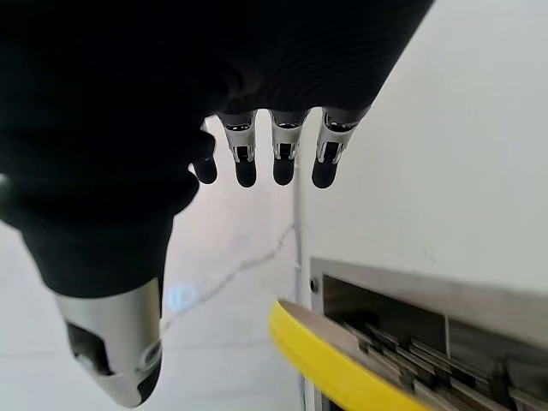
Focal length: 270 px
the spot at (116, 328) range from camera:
2.6in.
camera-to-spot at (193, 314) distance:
21.0in.
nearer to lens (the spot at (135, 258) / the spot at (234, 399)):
The spot at (135, 258).
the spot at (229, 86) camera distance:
2.4in.
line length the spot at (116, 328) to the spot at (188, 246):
18.9in.
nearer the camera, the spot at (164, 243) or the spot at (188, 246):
The spot at (164, 243).
